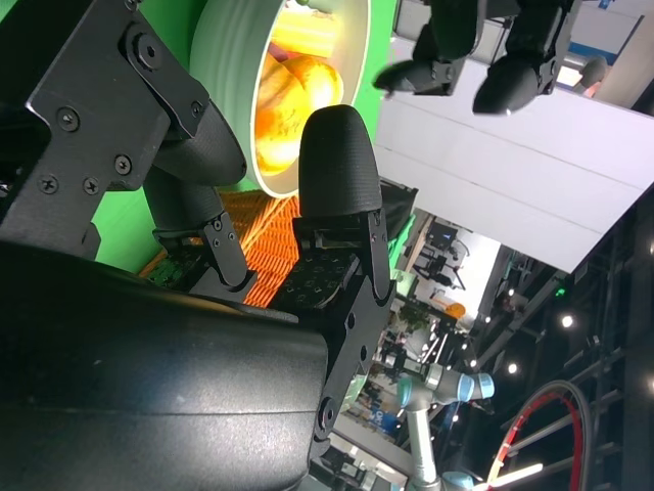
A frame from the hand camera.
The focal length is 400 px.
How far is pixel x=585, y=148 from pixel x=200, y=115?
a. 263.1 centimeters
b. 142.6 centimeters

a

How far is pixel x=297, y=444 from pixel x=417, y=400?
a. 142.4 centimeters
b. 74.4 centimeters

a

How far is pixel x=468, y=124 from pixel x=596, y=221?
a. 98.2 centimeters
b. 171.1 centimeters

a

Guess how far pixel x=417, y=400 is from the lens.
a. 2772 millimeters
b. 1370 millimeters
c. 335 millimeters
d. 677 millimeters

b

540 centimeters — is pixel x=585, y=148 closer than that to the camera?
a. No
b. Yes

b

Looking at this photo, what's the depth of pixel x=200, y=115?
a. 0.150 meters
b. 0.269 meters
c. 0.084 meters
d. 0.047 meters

c

